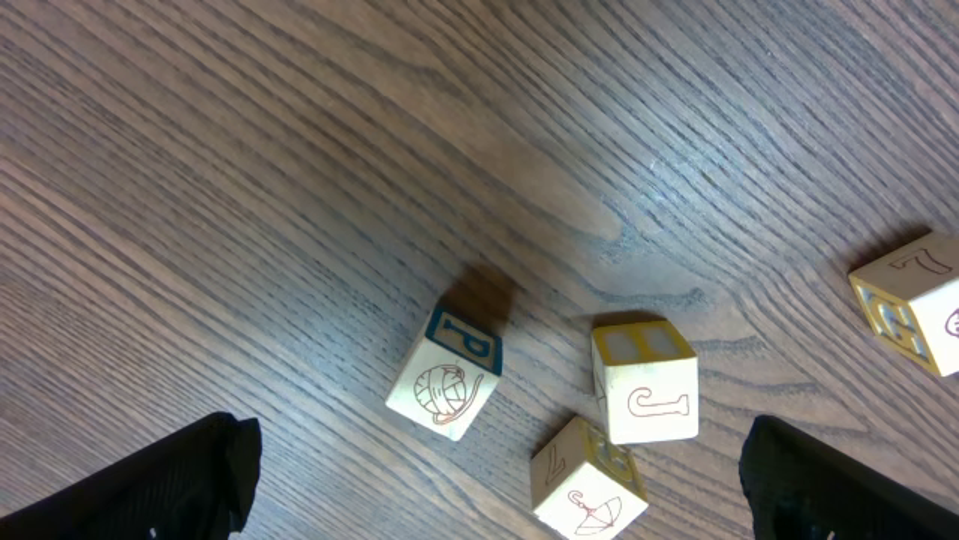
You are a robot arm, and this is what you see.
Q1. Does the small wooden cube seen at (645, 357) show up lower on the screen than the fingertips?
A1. No.

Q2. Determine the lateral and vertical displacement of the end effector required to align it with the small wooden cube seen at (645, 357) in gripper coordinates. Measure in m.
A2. 0.055 to the right, then 0.024 down

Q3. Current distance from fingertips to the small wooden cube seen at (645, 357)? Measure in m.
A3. 0.085

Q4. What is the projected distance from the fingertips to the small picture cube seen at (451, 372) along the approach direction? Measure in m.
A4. 0.059

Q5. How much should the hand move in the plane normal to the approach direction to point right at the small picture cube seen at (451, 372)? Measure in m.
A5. 0.009 to the left, then 0.029 down

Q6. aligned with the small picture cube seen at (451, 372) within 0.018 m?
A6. No.

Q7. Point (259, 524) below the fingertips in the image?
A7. Yes.

